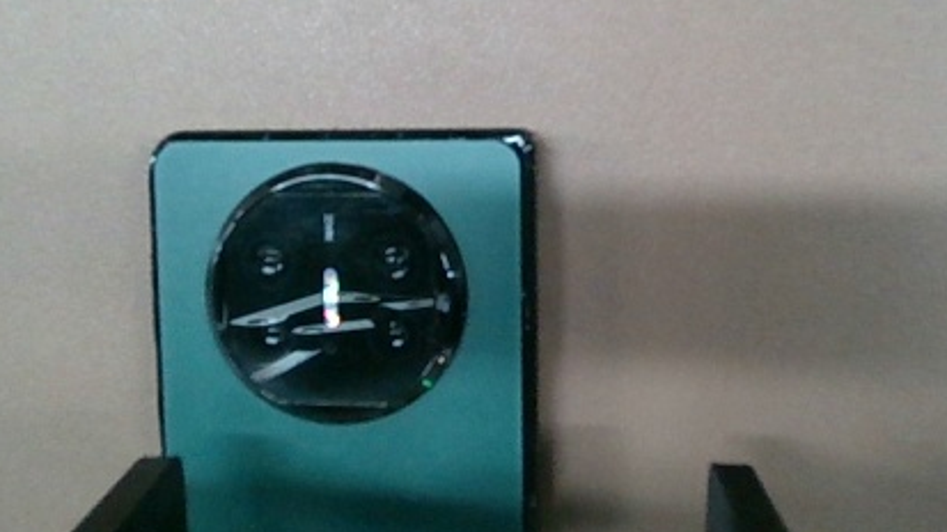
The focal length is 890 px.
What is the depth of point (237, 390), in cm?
16.5
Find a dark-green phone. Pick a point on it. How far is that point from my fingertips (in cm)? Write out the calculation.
Where the fingertips would meet: at (454, 485), depth ≈ 16.4 cm
Dark-green phone: at (347, 411), depth ≈ 16.2 cm
Forward = object depth - fingertip depth = 16.2 - 16.4 = -0.2 cm
Right of the fingertips ≈ -1.9 cm
Down from the fingertips ≈ -1.4 cm
Distance = sqrt(forward^2 + right^2 + down^2) = sqrt((-0.2)^2 + (-1.9)^2 + (-1.4)^2) = 2.4 cm
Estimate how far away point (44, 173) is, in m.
0.176
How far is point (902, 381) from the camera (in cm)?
16.6
